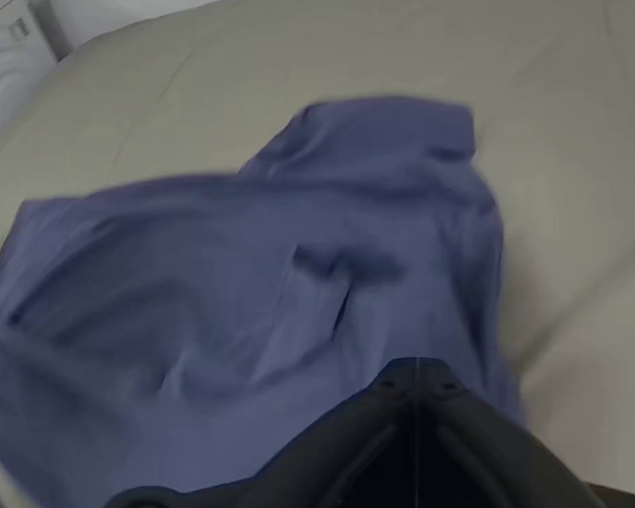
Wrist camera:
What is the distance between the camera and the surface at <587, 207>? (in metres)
0.234 metres
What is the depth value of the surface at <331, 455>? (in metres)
0.073 metres
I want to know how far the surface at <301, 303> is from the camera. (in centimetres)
25.2 centimetres
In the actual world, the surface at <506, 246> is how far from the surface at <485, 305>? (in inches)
2.2 inches
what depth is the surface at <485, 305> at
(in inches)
8.3 inches
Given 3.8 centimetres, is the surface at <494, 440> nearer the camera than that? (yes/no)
no
